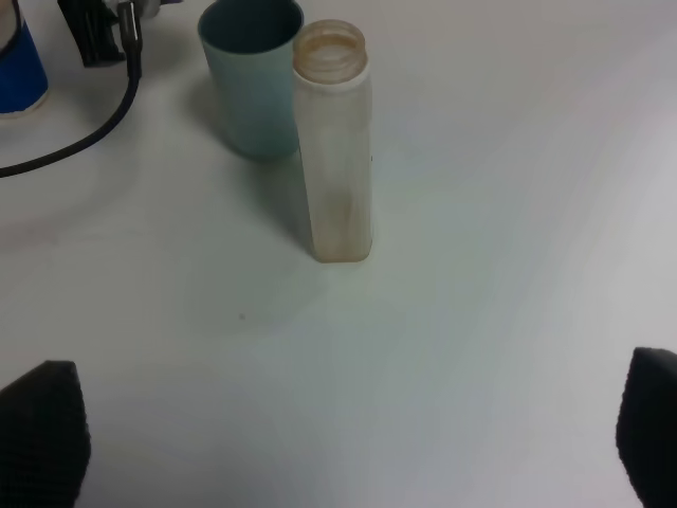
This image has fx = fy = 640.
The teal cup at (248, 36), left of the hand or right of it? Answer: Left
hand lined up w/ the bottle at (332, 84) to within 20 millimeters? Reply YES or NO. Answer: NO
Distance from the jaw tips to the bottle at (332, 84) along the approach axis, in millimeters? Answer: 215 millimeters
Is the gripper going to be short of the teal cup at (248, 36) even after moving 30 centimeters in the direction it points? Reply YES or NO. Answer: YES
